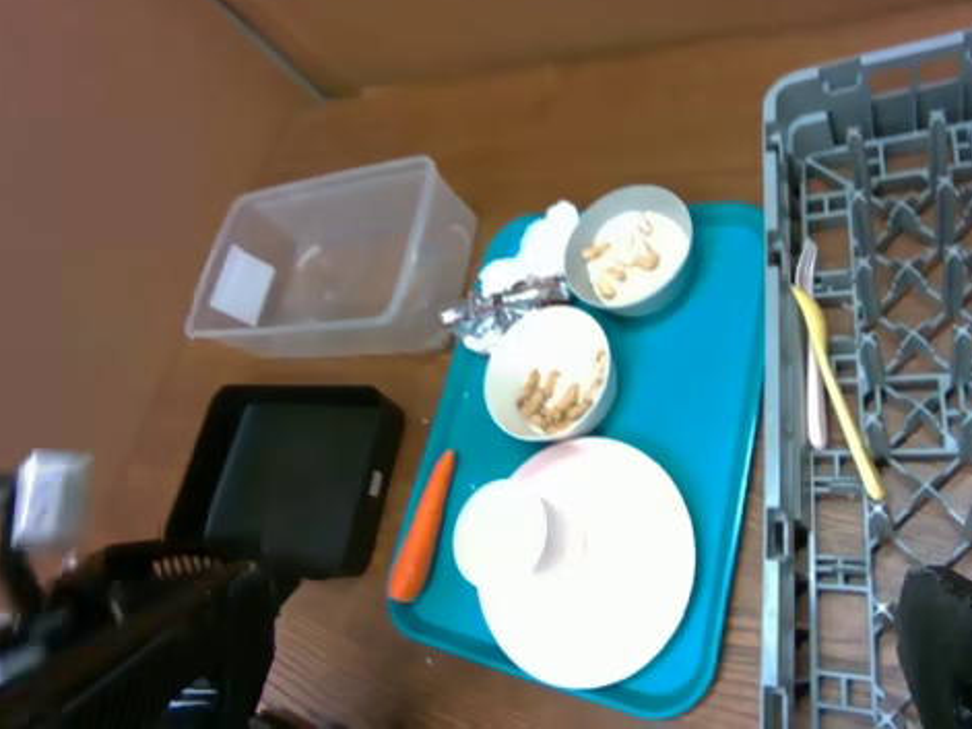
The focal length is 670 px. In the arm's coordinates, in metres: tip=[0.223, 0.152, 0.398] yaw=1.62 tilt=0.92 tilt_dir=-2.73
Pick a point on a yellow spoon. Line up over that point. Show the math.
Yellow spoon: at (812, 312)
Spot straight below the gripper: (851, 636)
Error right in the picture ≈ 0.009 m (as if seen from straight overhead; perspective puts the point's pixel left of the landing spot)
Error up in the picture ≈ 0.207 m
Picture right, in the arm's axes = (cos(yaw), sin(yaw)) = (cos(1.62), sin(1.62)) = (-0.049, 0.999)
Picture up, in the arm's axes = (-sin(yaw), cos(yaw)) = (-0.999, -0.049)
Move = error right × picture right + error up × picture up = 0.009 × (-0.049, 0.999) + 0.207 × (-0.999, -0.049) = (-0.207, -0.001) m
Target = tip + move = (0.223, 0.152) + (-0.207, -0.001) = (0.016, 0.151) m
Distance to move = √((-0.207)² + (-0.001)²) = 0.207 m
Lined up before moving (within 0.02 m)? 0.207 ≥ 0.02, so no
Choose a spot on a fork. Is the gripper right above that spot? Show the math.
Fork: at (818, 420)
Spot straight below the gripper: (851, 636)
Error right in the picture ≈ 0.001 m
Error up in the picture ≈ 0.137 m
Picture right, in the arm's axes = (cos(yaw), sin(yaw)) = (cos(1.62), sin(1.62)) = (-0.049, 0.999)
Picture up, in the arm's axes = (-sin(yaw), cos(yaw)) = (-0.999, -0.049)
Move = error right × picture right + error up × picture up = 0.001 × (-0.049, 0.999) + 0.137 × (-0.999, -0.049) = (-0.137, -0.006) m
Target = tip + move = (0.223, 0.152) + (-0.137, -0.006) = (0.086, 0.146) m
Distance to move = √((-0.137)² + (-0.006)²) = 0.137 m
Lined up (within 0.02 m)? 0.137 ≥ 0.02, so no
